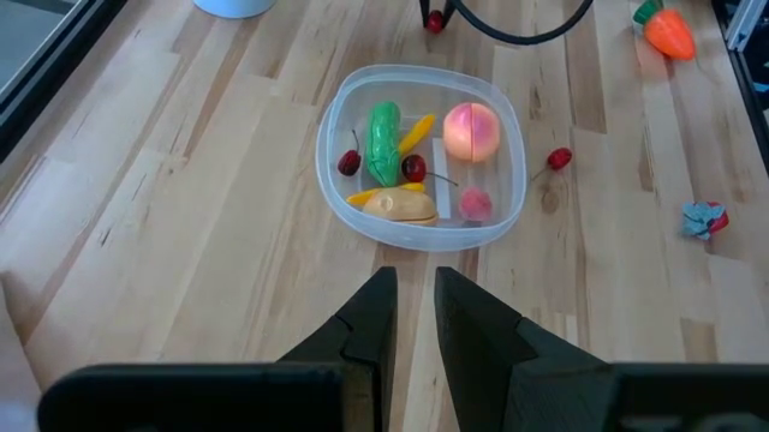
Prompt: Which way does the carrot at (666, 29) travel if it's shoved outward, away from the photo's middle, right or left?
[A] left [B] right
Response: [B]

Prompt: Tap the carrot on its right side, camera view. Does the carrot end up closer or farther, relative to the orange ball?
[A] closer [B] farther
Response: [A]

